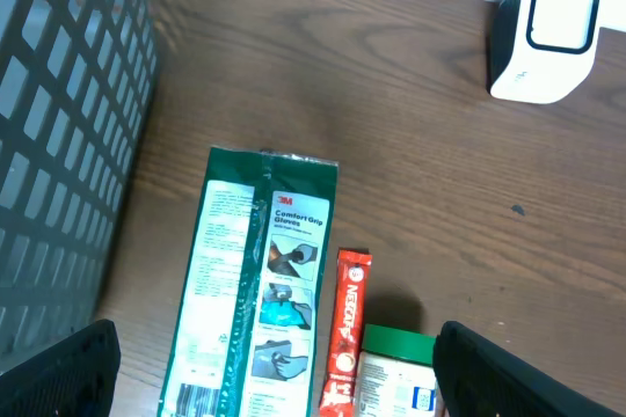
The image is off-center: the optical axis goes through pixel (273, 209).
Q: Describe the red packet's position with the gripper's fingertips as the reference point: three values x, y, z in mm, camera axes x right, y down, z forward.
A: [83, 19, 284]
Q: Tell me the x, y, z offset in mm from the gripper's fingertips to the green glove pack, along camera axes x right, y down, z forward.
A: [-29, 105, 248]
Q: Measured from the gripper fingertips, where does the green-lidded jar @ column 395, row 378 sit? Use mm and the camera axes x right, y down, z forward, and give x, y, z.
A: [99, 102, 205]
